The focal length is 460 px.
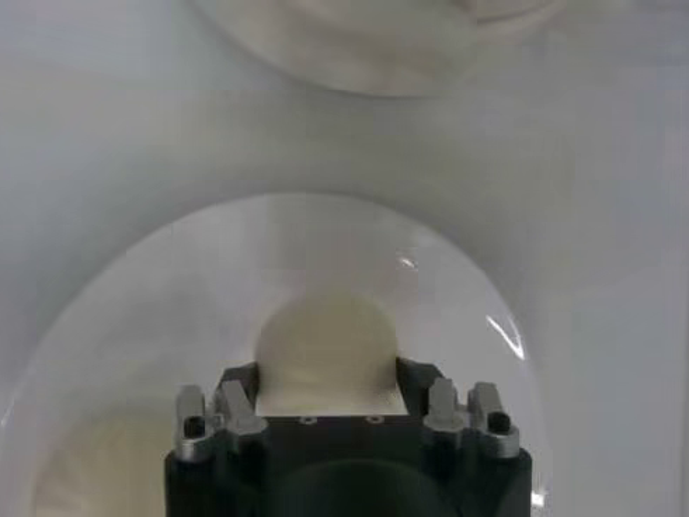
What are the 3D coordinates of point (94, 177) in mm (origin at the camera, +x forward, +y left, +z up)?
(230, 129, 42)

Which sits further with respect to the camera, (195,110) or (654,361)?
(654,361)

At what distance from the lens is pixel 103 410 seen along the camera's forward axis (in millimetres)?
226

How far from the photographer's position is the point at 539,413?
1.010 feet

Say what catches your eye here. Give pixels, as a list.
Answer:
- bun [327, 351]

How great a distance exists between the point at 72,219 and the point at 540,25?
31.5 centimetres

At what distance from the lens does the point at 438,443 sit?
154 mm

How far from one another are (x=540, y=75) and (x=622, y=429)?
0.25m

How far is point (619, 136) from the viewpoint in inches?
13.31

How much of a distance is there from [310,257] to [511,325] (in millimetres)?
138

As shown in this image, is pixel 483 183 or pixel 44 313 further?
pixel 483 183

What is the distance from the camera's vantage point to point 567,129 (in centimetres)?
32.3

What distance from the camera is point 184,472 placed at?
0.447 ft

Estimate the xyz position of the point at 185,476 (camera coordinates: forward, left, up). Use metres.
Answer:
(0.135, 0.048, -0.066)

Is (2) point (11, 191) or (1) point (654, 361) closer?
(2) point (11, 191)

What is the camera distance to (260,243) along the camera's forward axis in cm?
25.1

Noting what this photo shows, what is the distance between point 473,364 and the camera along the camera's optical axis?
0.956 ft

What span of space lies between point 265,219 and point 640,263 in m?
0.27
